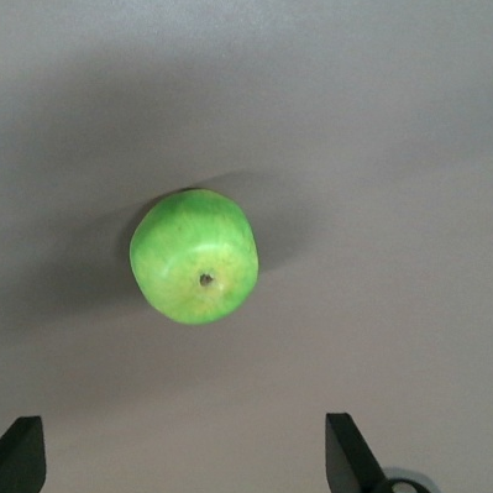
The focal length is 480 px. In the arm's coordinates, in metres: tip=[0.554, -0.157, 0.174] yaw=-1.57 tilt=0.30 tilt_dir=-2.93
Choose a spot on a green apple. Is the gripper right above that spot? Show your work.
Green apple: pixel (195, 257)
Spot straight below the gripper: (181, 272)
Offset right in the image ≈ 0.009 m
Offset up in the image ≈ 0.008 m
Image right, in the arm's axes = (cos(yaw), sin(yaw)) = (cos(-1.57), sin(-1.57)) = (0.001, -1.000)
Image up, in the arm's axes = (-sin(yaw), cos(yaw)) = (1.000, 0.001)
Move = offset right * image right + offset up * image up = 0.009 * (0.001, -1.000) + 0.008 * (1.000, 0.001) = (0.008, -0.009) m
Target = tip + move = (0.554, -0.157) + (0.008, -0.009) = (0.562, -0.166) m
Distance to move = sqrt(0.008^2 + (-0.009)^2) = 0.012 m
Lined up (within 0.02 m)? 0.012 < 0.02, so yes
